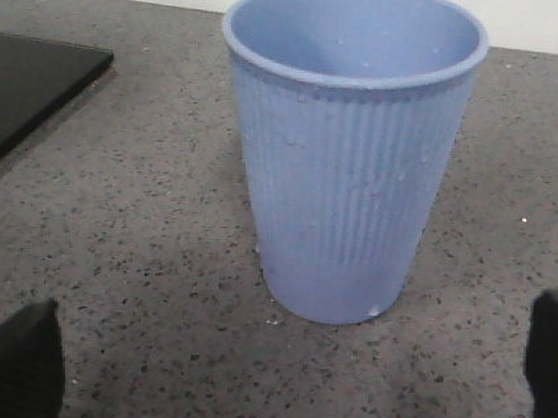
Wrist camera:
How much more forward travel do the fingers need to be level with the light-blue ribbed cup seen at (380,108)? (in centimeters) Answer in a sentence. Along the tool axis, the light-blue ribbed cup seen at (380,108) sits beyond the tool tip by 6.6 cm.
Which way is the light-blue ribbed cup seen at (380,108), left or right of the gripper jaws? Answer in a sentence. Measured against the claw, the light-blue ribbed cup seen at (380,108) lies right.
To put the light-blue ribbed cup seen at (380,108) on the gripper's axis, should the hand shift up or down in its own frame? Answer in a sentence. In the tool frame, the vertical direction toward the light-blue ribbed cup seen at (380,108) is up.
